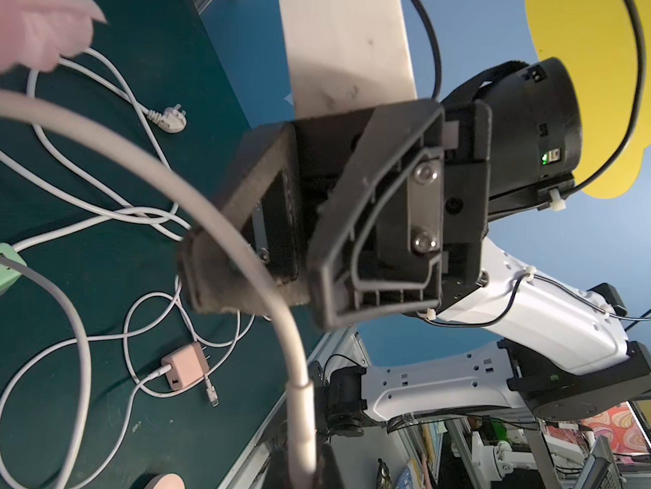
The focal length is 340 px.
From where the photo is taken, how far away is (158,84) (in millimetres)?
522

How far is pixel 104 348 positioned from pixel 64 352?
0.04 m

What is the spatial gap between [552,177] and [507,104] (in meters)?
0.04

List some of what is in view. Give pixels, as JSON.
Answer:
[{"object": "white charging cable", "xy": [302, 425]}]

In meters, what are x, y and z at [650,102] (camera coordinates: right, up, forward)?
(0.466, 0.191, 0.540)

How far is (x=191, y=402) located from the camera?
403mm

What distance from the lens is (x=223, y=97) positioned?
26.09 inches

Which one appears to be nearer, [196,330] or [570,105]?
[570,105]

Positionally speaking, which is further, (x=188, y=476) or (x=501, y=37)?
(x=501, y=37)

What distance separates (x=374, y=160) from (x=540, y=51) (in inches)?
24.05

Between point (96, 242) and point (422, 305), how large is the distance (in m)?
0.38

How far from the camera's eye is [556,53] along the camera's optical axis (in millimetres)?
559

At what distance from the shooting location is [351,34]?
0.12 metres

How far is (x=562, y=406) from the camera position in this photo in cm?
36.8

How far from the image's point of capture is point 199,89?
1.986 feet

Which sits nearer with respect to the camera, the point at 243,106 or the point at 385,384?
the point at 385,384

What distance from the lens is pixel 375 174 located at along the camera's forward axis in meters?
0.10

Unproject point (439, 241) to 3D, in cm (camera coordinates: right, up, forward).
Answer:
(3.8, 0.0, 11.9)
